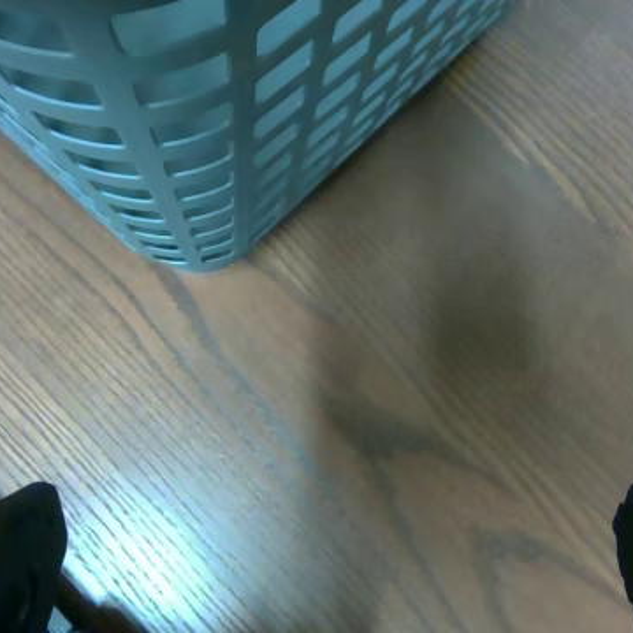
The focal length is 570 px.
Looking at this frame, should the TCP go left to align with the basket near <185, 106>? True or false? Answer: True
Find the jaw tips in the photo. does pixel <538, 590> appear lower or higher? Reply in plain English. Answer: In the photo, pixel <538, 590> appears lower than the jaw tips.
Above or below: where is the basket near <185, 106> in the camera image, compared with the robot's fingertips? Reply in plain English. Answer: The basket near <185, 106> appears above the robot's fingertips in the camera image.
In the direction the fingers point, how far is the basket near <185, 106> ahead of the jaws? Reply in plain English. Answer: In the gripper's forward direction, the gap from the tips to the basket near <185, 106> measures 0.096 m.
